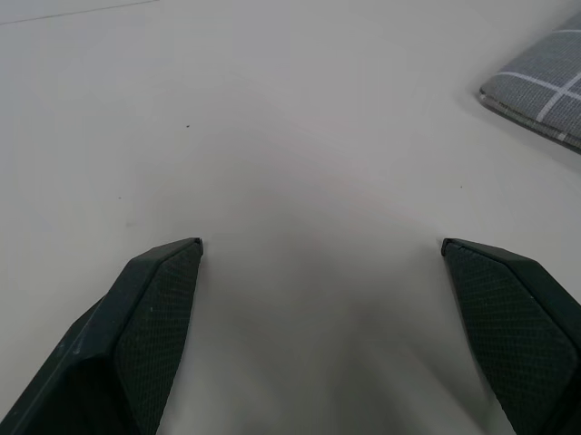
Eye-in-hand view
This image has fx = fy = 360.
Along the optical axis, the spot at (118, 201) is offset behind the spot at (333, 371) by 1.0 in.
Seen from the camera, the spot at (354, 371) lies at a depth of 3.4 in.
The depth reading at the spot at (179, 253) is 3.3 in.
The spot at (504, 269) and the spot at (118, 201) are 4.2 in apart.
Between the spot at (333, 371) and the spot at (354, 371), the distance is 0.2 in.
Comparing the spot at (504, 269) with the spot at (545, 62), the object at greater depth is the spot at (545, 62).
